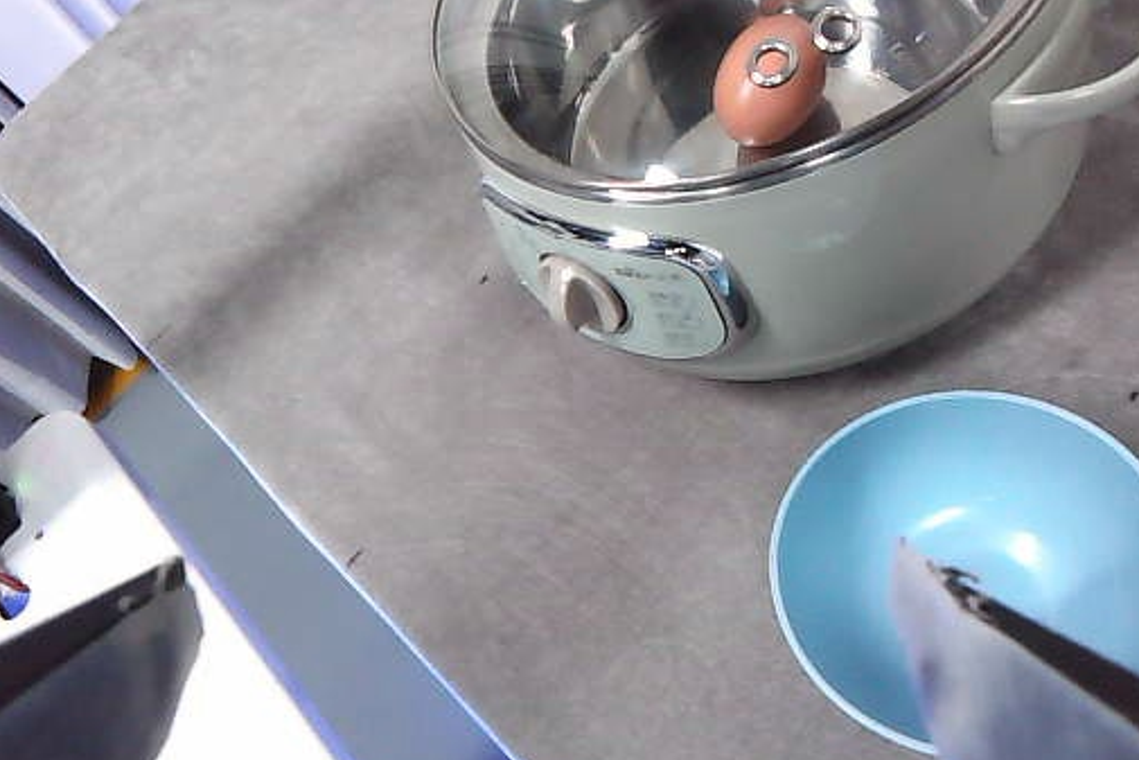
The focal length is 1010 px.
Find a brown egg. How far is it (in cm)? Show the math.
Position in the image: (758, 116)
Endpoints: (733, 42), (806, 116)
Size in pixels = √((806 − 733)² + (116 − 42)²) = 104 px
Real size ≈ 4.3 cm
Depth = focal length × real size ÷ size in pixels = 1010 × 4.3 ÷ 104 = 41.8 cm
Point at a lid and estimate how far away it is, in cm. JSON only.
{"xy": [585, 32], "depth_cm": 46.5}
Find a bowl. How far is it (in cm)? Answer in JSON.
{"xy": [1000, 483], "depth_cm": 35.5}
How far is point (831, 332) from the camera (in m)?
0.377
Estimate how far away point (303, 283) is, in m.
0.578
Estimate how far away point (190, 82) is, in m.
0.727
